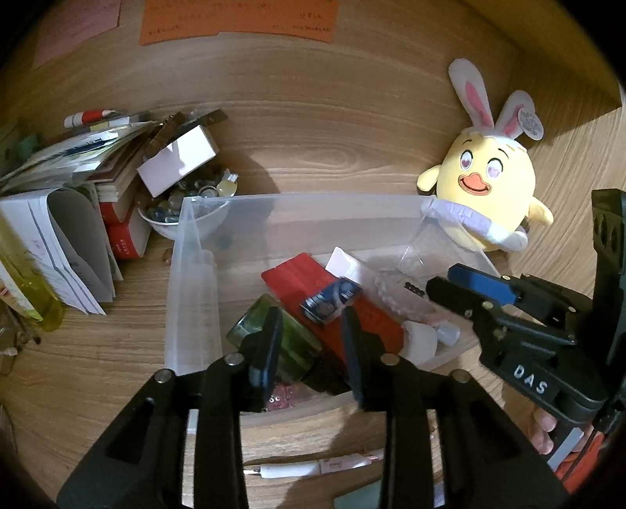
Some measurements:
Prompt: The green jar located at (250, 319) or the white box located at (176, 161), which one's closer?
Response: The green jar.

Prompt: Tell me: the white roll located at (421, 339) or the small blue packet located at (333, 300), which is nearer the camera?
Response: The white roll.

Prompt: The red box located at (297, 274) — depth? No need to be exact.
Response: 9 in.

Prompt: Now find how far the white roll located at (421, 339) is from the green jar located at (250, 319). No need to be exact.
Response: 5 in.

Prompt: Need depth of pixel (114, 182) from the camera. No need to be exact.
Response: 6 in.

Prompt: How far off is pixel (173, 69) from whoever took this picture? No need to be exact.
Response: 6 in.

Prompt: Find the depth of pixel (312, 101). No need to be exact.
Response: 9 in.

